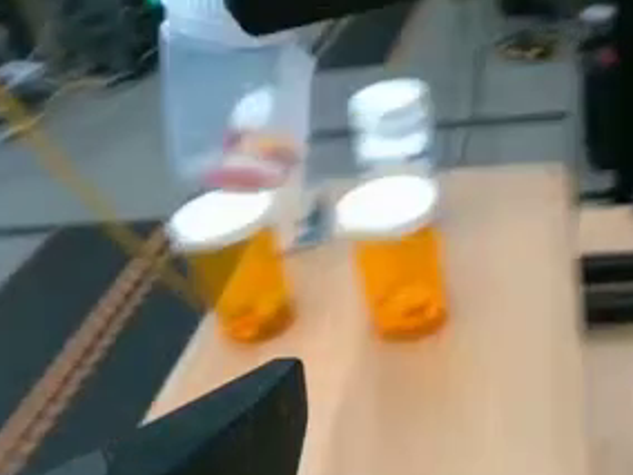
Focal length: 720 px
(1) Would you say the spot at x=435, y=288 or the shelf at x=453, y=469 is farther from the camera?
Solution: the spot at x=435, y=288
